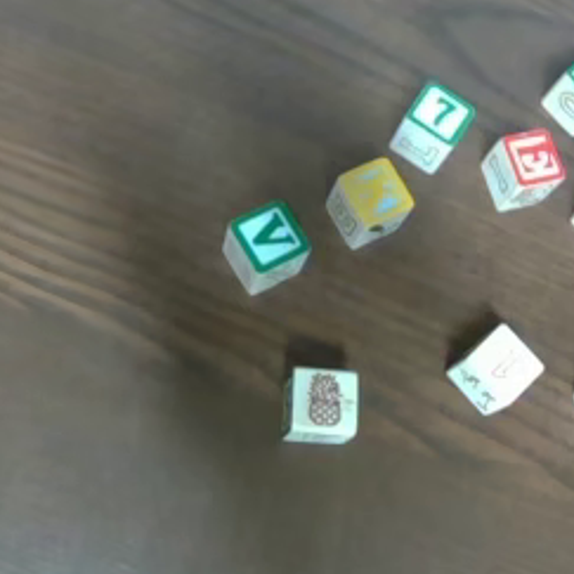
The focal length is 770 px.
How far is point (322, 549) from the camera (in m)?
0.36
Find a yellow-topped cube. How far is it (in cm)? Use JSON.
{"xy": [369, 204], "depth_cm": 38.2}
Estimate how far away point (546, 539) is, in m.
0.39
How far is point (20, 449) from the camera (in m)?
0.35
